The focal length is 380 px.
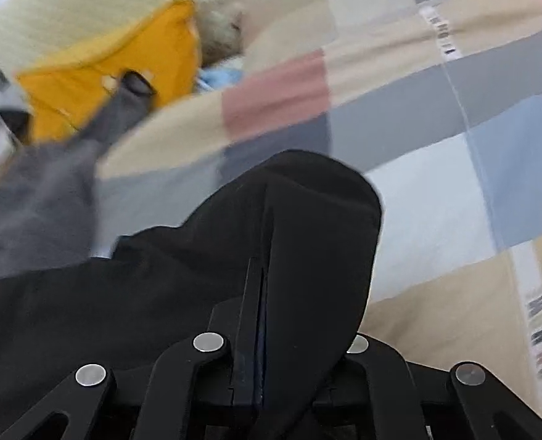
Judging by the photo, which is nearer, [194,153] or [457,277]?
[457,277]

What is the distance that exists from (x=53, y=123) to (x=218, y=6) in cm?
57.5

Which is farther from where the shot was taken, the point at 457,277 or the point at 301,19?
the point at 301,19

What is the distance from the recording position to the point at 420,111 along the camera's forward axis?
1.490 feet

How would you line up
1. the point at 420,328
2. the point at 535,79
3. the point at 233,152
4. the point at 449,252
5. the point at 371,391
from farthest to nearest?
the point at 233,152 > the point at 535,79 > the point at 449,252 > the point at 420,328 > the point at 371,391

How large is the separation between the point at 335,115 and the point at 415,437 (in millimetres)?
519

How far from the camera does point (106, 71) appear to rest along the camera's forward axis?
0.88 meters

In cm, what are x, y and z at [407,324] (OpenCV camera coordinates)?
(12.3, 9.8, 32.1)

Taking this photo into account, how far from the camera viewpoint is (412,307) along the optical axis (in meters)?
0.33

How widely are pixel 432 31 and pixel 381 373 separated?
2.035ft

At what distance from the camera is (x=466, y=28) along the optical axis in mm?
504

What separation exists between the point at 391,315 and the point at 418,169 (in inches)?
6.82

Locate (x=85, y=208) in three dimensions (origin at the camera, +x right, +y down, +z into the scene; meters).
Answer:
(-0.316, -0.012, 0.592)

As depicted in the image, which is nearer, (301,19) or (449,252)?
(449,252)

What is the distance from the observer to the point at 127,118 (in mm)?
769

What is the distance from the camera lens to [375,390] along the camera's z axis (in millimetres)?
66

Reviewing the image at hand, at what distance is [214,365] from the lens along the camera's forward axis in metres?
0.08

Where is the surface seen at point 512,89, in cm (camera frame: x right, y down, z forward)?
(31.8, -16.2, 40.1)

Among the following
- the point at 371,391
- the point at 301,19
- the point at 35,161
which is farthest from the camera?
the point at 35,161

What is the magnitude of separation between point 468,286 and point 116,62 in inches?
36.23

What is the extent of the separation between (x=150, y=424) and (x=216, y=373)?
2.3 cm

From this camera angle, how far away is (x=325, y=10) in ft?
2.21

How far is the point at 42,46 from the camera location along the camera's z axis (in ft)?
3.09
